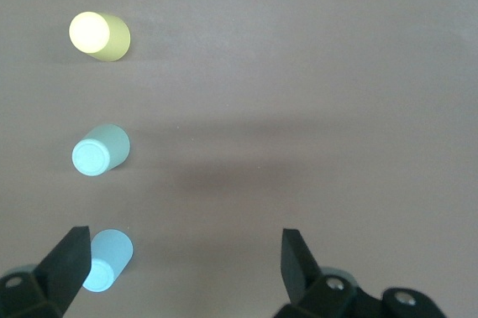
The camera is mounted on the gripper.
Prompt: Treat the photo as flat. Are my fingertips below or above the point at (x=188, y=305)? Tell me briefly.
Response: In the photo, the fingertips are above the point at (x=188, y=305).

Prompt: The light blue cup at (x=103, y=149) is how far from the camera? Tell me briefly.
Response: Close to 0.473 m.

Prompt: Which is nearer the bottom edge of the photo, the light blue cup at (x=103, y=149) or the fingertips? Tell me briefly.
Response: The fingertips are closer to the bottom edge than the light blue cup at (x=103, y=149).

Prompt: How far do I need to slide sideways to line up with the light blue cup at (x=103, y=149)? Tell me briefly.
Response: 0.143 m left or so.

